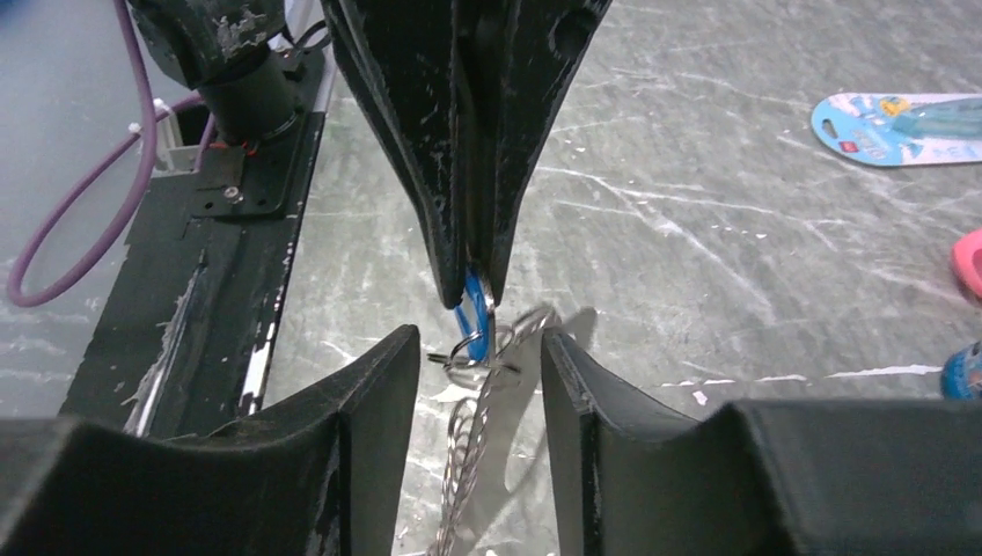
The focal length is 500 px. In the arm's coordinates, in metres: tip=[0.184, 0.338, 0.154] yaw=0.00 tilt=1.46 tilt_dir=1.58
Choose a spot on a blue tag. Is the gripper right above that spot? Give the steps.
Blue tag: at (471, 309)
Spot straight below the gripper: (480, 338)
Gap right in the picture: about 0.000 m
Gap up in the picture: about -0.003 m
Picture right, in the arm's axes = (cos(yaw), sin(yaw)) = (cos(0.00), sin(0.00)) = (1.000, 0.000)
Picture up, in the arm's axes = (-sin(yaw), cos(yaw)) = (0.000, 1.000)
Move = gap right * picture right + gap up * picture up = 0.000 * (1.000, 0.000) + (-0.003) * (0.000, 1.000) = (0.000, -0.003) m
Goal = tip + move = (0.184, 0.338) + (0.000, -0.003) = (0.184, 0.335) m
Distance to move = sqrt(0.000^2 + (-0.003)^2) = 0.003 m
Lined up (within 0.02 m)? 0.003 < 0.02, so yes
